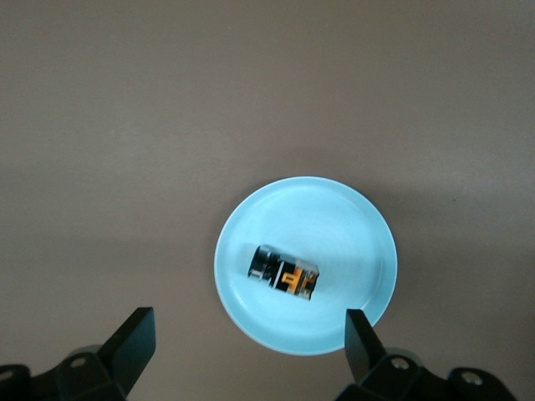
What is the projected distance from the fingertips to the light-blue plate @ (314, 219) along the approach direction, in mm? 180 mm
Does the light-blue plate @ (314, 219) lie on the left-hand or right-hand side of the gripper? Right
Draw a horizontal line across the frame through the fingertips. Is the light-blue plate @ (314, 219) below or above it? Above
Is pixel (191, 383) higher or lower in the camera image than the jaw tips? Lower
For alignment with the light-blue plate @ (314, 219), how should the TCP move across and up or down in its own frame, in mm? 57 mm right / 31 mm up
